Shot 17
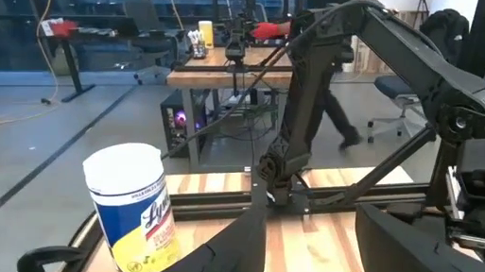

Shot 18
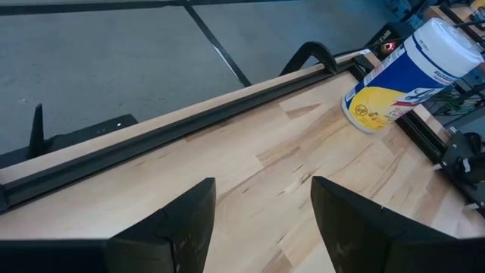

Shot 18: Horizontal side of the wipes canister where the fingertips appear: left
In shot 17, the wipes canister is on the left.
